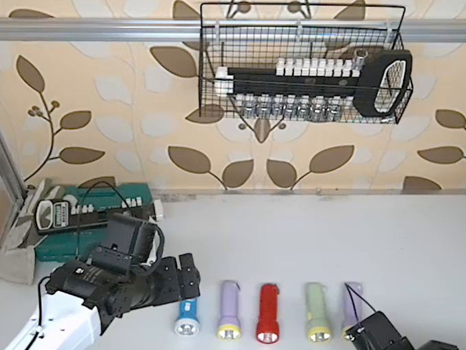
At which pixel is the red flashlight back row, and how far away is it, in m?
(267, 331), 0.964 m
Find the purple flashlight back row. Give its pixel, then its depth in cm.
(228, 329), 96.4 cm
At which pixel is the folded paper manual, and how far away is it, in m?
(16, 264), 1.093 m
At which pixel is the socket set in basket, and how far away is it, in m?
(378, 83), 0.848 m
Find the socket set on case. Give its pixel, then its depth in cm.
(48, 216), 109.9 cm
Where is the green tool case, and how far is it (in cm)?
(56, 246), 106.8 cm
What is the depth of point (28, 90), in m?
1.048
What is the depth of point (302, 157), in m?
1.180
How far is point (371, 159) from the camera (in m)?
1.191
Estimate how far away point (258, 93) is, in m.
0.868
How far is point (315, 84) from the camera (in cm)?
85.5
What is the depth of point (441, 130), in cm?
113.2
